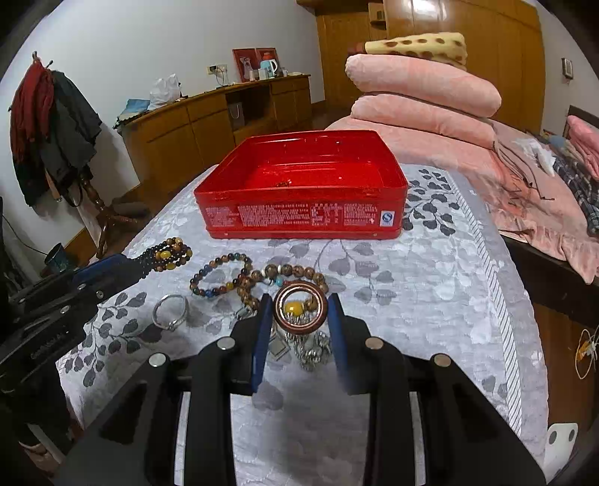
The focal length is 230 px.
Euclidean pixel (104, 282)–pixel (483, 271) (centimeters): 34
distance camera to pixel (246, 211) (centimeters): 25
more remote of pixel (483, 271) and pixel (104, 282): pixel (483, 271)
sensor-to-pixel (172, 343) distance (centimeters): 18
